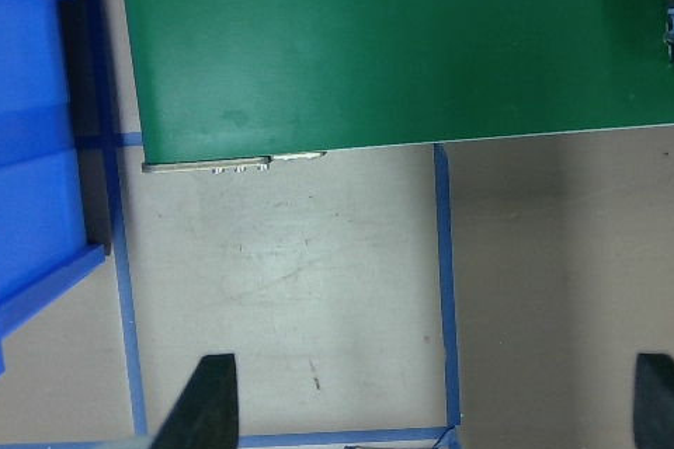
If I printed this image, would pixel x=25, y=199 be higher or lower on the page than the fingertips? higher
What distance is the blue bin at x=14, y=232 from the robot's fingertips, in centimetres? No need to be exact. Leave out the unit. 33
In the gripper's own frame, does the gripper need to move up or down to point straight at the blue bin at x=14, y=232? down
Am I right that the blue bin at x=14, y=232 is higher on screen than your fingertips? yes
